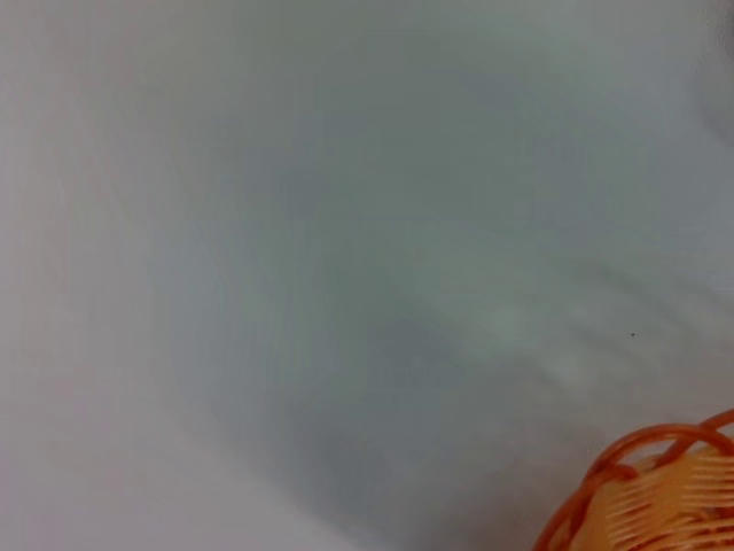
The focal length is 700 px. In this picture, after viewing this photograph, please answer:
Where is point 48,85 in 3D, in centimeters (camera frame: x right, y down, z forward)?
(-10.7, -6.7, 24.4)

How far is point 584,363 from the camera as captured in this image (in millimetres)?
224

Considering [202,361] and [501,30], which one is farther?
[501,30]

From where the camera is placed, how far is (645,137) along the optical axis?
9.74 inches

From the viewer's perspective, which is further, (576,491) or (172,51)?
(172,51)

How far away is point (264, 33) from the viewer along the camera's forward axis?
254 millimetres

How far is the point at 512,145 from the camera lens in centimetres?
24.5

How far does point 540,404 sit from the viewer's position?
0.219m

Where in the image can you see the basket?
(606, 472)

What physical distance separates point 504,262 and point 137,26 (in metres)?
0.154

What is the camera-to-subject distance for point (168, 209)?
0.233 metres

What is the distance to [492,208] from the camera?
238 mm

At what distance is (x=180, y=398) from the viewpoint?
215 mm

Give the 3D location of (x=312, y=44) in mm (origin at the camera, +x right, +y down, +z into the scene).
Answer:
(-17, -85, 253)

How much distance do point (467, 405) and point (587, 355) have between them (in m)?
0.043

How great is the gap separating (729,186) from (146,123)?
20.2 centimetres

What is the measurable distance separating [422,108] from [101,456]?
0.155 metres
